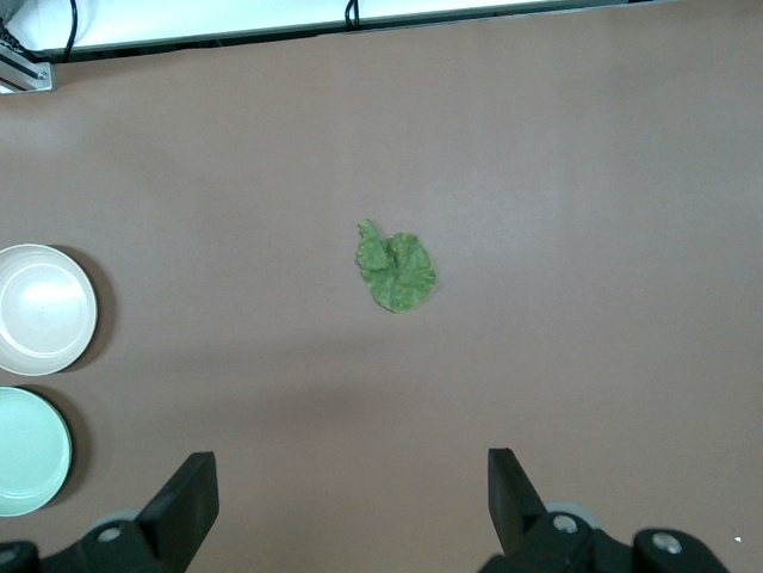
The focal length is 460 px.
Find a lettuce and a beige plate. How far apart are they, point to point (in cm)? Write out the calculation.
Lettuce: at (398, 270), depth ≈ 69.0 cm
Beige plate: at (45, 308), depth ≈ 70.1 cm
Difference in the image plane ≈ 54.4 cm
Depth difference = 70.1 − 69.0 = 1.1 cm
Total distance = √(difference in the image plane² + depth difference²) = √(54.4² + 1.1²) = 54.4 cm
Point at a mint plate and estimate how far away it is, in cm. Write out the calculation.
Pixel: (30, 451)
Edges: (36, 394), (36, 509)
Apparent span = 509 − 394 = 115 px
Physical span ≈ 17.4 cm
Distance = focal length × physical span ÷ apparent span = 460 × 17.4 ÷ 115 = 69.6 cm
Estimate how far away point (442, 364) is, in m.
0.695
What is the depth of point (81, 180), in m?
0.705
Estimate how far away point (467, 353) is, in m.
0.693
